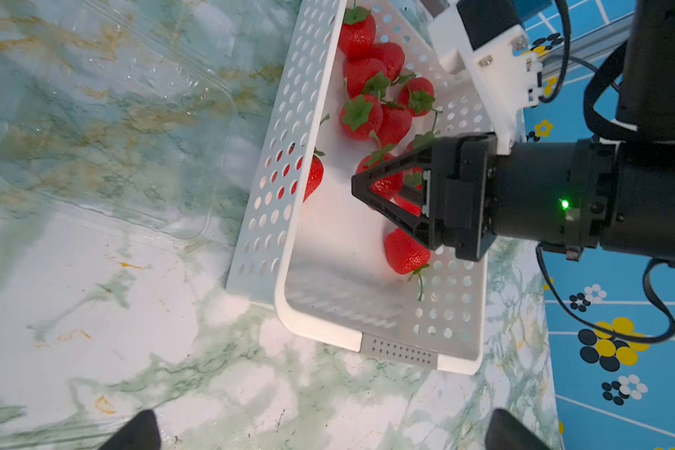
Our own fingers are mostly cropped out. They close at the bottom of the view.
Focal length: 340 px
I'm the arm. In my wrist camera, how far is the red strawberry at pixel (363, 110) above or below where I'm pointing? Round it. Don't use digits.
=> Up four centimetres.
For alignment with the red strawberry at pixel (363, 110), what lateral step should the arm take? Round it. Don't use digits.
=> Right four centimetres.
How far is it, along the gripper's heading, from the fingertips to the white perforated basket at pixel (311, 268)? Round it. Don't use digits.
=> Eighteen centimetres.
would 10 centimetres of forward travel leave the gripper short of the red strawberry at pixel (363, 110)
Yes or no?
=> Yes.
